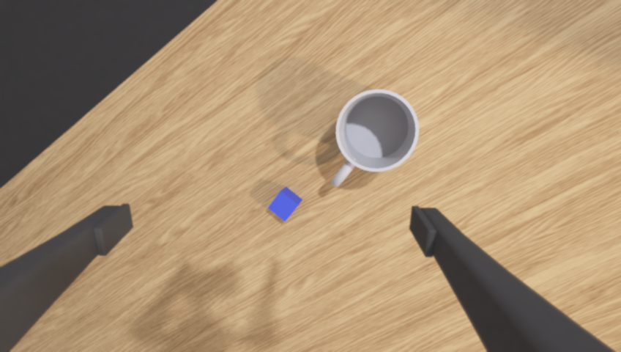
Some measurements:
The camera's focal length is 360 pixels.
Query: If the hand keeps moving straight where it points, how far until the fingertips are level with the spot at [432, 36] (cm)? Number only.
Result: 31.9
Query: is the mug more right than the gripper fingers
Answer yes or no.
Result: yes
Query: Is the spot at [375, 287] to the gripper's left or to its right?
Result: right
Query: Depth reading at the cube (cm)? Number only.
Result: 42.9
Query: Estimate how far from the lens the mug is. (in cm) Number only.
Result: 41.7
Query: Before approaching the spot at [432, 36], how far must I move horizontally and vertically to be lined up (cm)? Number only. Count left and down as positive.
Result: [-14.8, -6.0]
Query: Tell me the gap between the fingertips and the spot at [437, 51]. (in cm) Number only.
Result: 35.4
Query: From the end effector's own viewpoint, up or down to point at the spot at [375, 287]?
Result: down
